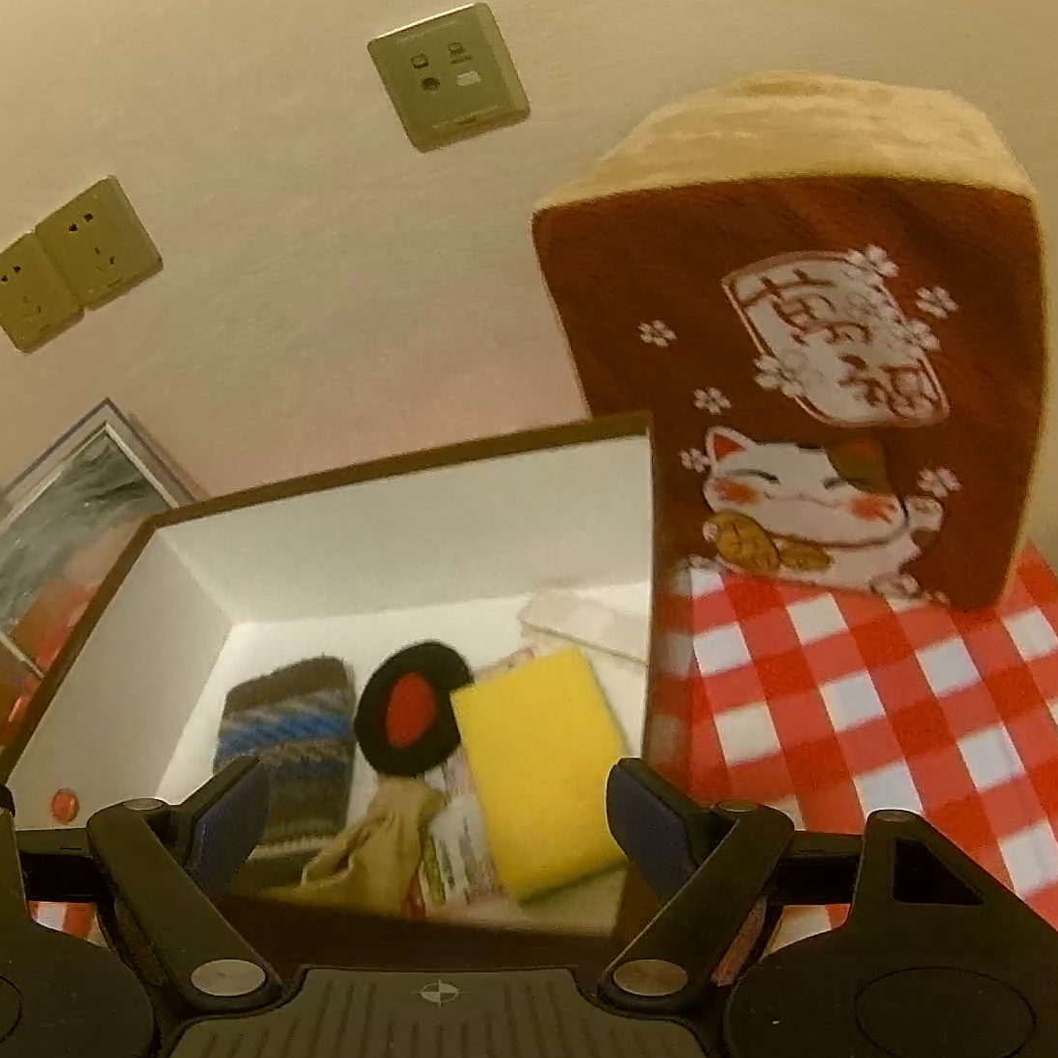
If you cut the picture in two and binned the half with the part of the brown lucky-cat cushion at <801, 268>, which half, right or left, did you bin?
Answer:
right
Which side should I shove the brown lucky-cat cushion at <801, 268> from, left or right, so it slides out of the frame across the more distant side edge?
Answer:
right
